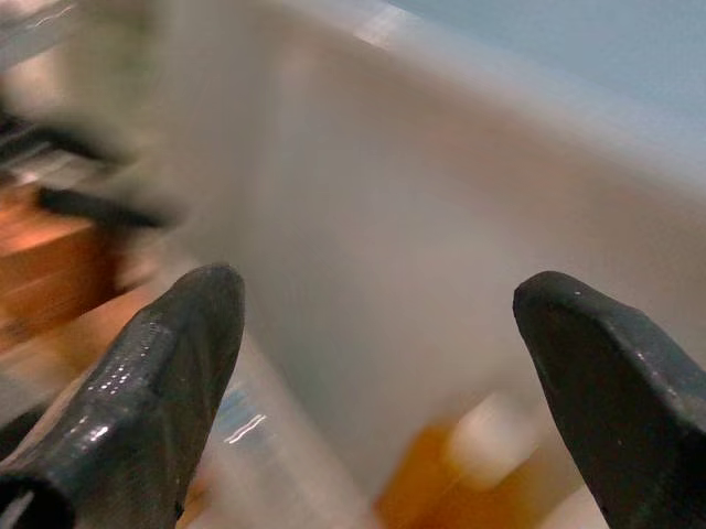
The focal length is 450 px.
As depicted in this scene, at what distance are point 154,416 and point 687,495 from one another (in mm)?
69

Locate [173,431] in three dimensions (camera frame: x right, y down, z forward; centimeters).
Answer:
(-2.6, 2.5, 6.4)

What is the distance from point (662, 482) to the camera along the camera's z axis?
59 millimetres

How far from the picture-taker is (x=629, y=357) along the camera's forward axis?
2.55 inches

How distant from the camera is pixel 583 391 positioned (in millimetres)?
77

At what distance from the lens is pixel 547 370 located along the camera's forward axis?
0.291ft

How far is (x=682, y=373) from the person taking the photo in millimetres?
62

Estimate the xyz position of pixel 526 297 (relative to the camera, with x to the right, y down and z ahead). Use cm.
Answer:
(3.8, 0.8, 9.5)

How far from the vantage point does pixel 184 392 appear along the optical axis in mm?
67

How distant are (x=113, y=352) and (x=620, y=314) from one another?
0.078m

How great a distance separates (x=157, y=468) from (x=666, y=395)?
0.070 metres

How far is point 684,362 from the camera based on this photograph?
0.209 feet

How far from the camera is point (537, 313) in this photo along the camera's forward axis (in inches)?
3.58

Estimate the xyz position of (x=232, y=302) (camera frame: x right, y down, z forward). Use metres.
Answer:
(-0.025, 0.009, 0.092)

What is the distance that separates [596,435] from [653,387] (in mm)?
17

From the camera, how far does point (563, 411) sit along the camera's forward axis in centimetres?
8.4

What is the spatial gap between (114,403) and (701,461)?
0.240 ft
